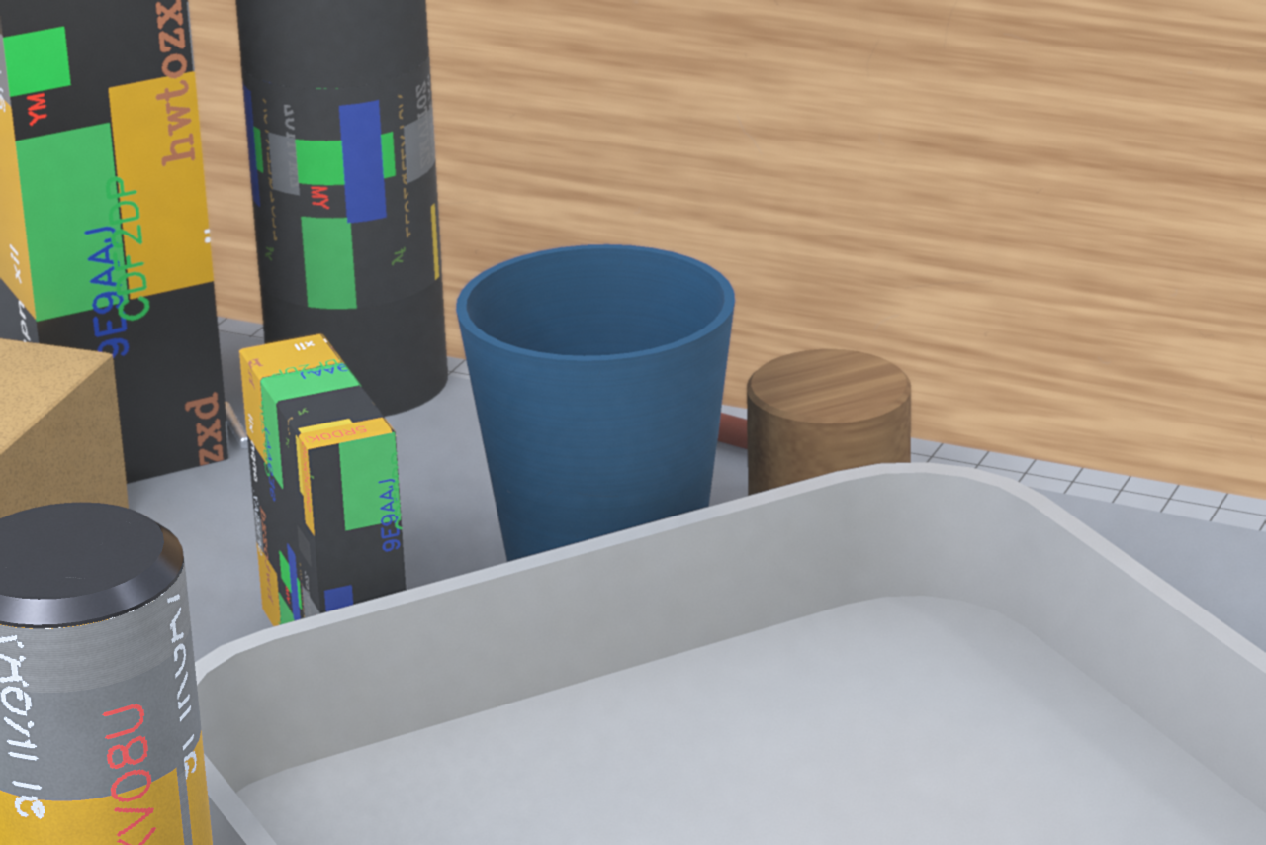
**Distance from the cup at [595, 412] to the box at [319, 482], in millimeters?**
83 mm.

**What depth does the camera see the cup at [595, 412] at, in millimeters?**
951 mm.

**how far is point [6, 91] from point [235, 563] in real life
Use millimeters.**
156 mm.

**Find the depth of point [6, 91]. Use millimeters.**
1013 mm.

**Guess how far the box at [319, 482] is from the lens. Use millimeters.**
918 mm.

